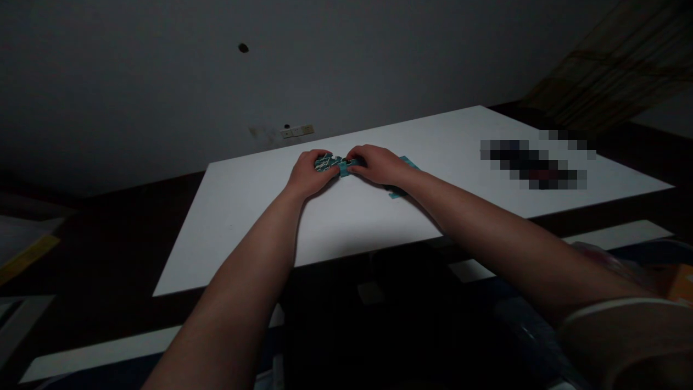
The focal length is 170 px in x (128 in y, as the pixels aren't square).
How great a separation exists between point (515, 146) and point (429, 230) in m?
0.307

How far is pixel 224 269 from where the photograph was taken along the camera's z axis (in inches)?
8.97

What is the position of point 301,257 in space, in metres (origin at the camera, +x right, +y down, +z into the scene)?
(-0.078, 0.143, 0.295)

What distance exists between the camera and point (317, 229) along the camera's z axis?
0.322 m

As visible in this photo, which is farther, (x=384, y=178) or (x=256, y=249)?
(x=384, y=178)

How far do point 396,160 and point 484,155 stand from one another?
24.1cm

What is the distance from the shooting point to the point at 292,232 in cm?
29.9

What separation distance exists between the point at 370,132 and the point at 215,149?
136.2cm

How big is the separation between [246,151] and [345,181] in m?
1.270

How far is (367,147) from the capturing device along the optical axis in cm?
35.0

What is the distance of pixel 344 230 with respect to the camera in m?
0.316

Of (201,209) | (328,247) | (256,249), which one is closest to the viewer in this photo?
(256,249)

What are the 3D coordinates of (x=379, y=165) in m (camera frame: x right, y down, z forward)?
(0.060, -0.073, 0.316)

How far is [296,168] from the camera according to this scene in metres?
0.340

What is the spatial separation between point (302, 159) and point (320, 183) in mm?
77

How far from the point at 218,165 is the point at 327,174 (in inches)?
15.44

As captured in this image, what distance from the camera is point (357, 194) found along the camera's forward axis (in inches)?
14.39

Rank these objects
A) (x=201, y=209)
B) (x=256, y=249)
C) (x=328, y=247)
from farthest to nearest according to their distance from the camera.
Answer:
(x=201, y=209)
(x=328, y=247)
(x=256, y=249)

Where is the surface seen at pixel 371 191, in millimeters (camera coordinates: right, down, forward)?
(54, -12, 367)

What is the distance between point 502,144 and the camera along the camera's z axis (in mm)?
387

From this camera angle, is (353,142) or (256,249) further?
(353,142)

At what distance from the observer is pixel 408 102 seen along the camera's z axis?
1.303 metres
